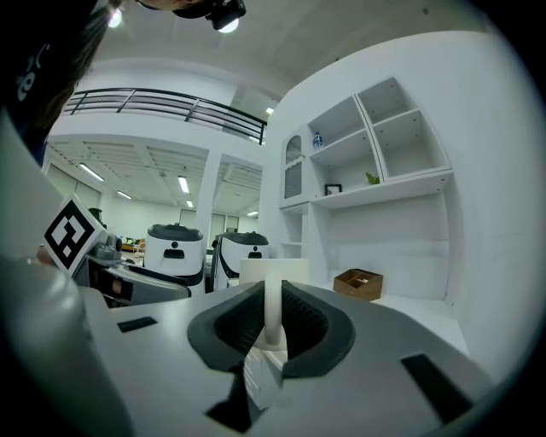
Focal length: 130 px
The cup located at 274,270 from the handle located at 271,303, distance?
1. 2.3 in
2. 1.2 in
2
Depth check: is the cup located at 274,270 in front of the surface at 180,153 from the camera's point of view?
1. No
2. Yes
2
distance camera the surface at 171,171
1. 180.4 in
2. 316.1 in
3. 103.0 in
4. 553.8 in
3
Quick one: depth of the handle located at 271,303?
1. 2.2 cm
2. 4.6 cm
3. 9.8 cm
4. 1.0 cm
3
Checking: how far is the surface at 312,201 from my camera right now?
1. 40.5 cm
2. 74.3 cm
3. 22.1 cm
2
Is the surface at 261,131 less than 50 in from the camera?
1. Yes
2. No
2
